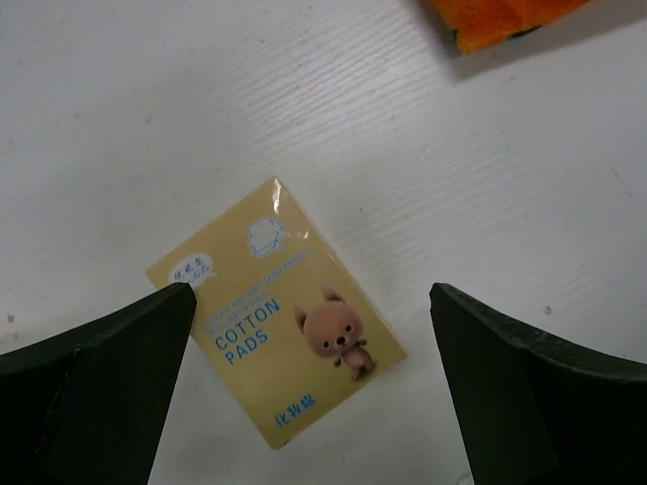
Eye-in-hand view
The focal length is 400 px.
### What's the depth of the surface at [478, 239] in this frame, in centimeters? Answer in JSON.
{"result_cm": 18.2}

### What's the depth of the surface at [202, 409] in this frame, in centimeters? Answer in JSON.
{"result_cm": 18.5}

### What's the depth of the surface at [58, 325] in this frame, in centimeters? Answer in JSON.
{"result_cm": 18.5}

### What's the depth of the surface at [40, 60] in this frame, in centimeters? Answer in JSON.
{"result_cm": 18.4}

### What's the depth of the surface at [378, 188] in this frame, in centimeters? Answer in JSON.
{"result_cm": 18.2}

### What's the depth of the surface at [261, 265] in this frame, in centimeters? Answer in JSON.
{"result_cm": 14.9}

